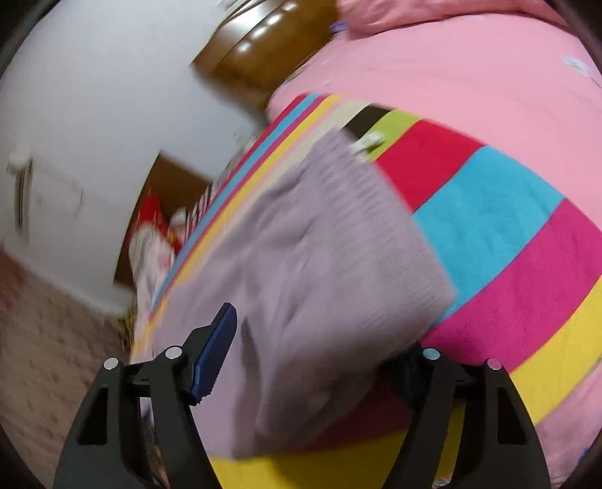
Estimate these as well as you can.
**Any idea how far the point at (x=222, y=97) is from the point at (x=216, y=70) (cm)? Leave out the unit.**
22.6

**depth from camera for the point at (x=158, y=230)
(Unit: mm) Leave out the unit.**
1340

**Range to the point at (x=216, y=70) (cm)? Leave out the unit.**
100.5

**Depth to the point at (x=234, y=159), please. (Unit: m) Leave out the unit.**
1.440

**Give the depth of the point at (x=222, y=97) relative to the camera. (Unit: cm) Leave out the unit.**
122.2

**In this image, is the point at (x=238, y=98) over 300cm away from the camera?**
No.

